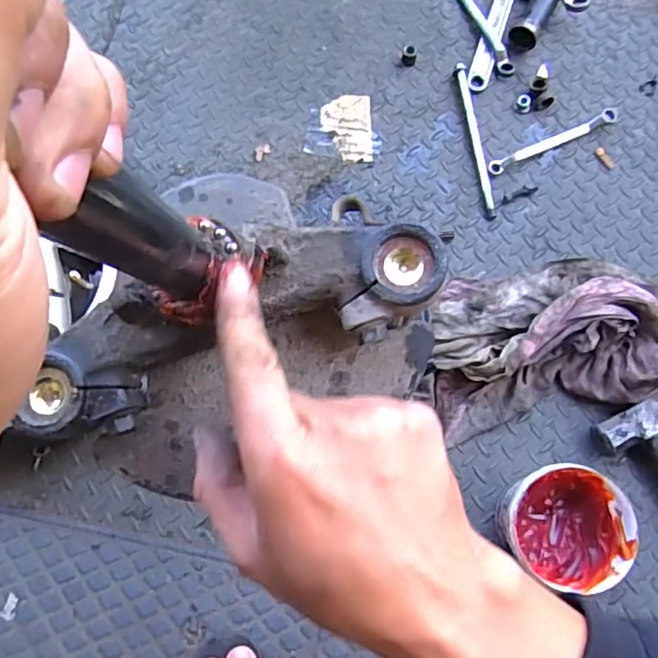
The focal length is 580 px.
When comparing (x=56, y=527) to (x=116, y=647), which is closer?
(x=116, y=647)

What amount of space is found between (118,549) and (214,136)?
537mm

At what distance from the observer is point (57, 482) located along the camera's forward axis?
69.3 cm

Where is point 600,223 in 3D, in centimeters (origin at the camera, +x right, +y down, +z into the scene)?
(35.1, -13.6, 73.9)

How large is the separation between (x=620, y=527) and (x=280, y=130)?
0.631 metres

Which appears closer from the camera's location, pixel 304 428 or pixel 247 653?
pixel 304 428

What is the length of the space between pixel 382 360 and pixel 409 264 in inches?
2.21

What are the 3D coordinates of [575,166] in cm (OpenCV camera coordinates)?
(32.6, -21.5, 76.0)

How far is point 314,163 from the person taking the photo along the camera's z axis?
2.560ft

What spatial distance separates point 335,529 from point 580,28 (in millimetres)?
843

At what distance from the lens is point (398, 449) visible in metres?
0.225

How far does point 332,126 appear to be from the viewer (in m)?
0.789

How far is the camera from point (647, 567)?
2.080 feet

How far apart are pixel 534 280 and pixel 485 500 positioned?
269 millimetres

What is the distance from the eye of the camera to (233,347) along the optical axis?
239 millimetres

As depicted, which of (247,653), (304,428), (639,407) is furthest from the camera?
(639,407)

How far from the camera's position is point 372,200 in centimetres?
76.4

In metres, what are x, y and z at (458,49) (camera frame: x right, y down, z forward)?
(0.181, -0.388, 0.804)

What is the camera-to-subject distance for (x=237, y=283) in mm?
253

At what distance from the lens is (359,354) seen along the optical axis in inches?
11.92

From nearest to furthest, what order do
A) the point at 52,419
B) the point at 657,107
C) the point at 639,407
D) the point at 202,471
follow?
1. the point at 202,471
2. the point at 52,419
3. the point at 639,407
4. the point at 657,107

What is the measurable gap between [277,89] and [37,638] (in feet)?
2.366

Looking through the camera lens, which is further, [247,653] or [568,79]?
[568,79]
